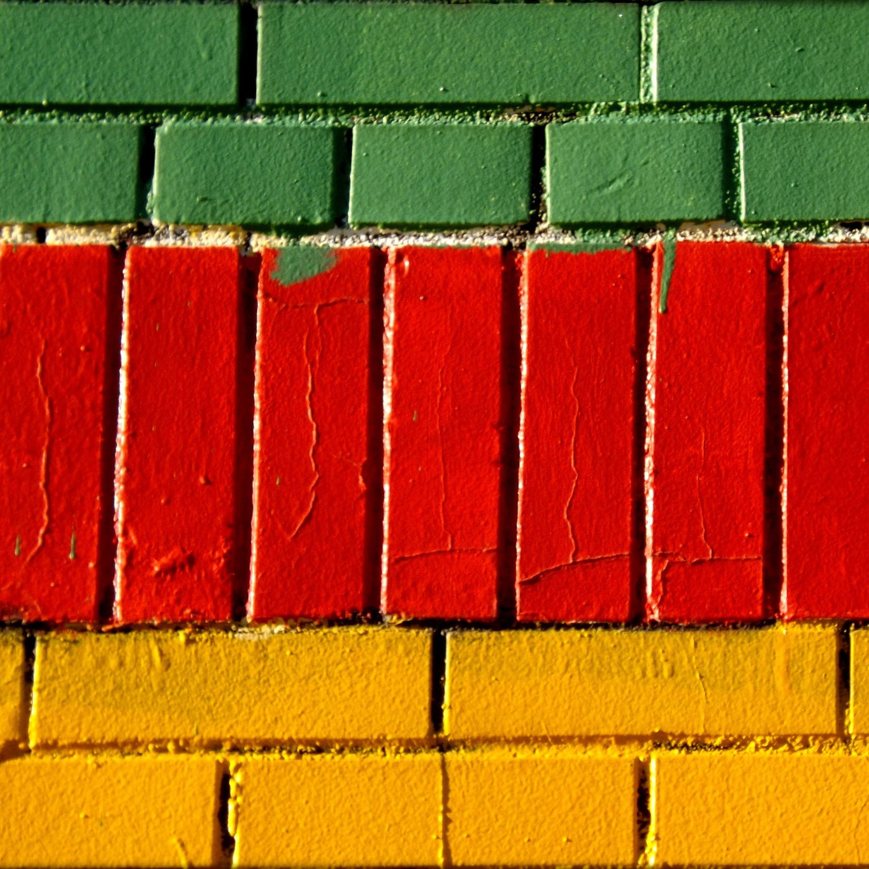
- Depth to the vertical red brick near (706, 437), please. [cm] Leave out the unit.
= 58.5
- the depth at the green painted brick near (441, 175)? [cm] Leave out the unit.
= 59.5
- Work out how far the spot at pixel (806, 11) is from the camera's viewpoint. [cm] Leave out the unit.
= 59.9
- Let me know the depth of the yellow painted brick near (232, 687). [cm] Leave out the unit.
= 59.2
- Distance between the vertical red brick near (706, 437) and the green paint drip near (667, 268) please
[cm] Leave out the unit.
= 8.8
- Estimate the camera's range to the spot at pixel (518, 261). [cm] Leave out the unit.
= 59.4
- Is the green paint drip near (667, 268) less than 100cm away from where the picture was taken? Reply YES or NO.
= YES
